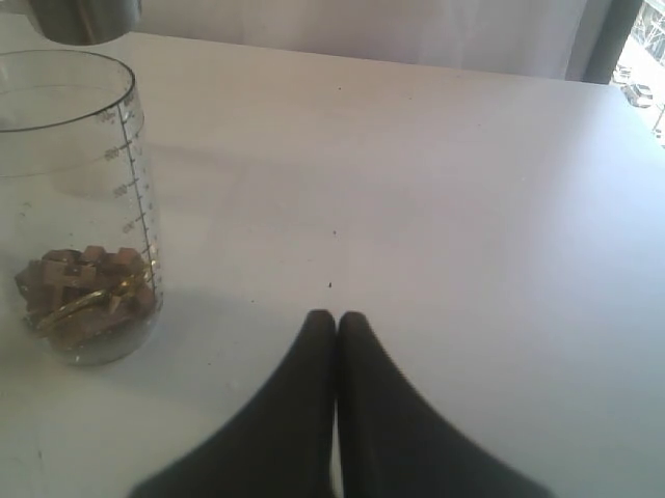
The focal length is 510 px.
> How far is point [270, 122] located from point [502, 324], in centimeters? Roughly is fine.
My estimate is 32 cm.
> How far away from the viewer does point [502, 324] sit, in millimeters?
Point [502, 324] sits about 326 mm away.
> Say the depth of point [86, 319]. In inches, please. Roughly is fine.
10 in.
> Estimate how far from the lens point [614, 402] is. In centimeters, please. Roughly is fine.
28 cm, roughly.
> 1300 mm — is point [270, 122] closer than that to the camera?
Yes.
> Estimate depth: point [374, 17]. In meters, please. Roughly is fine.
0.69 m, roughly.
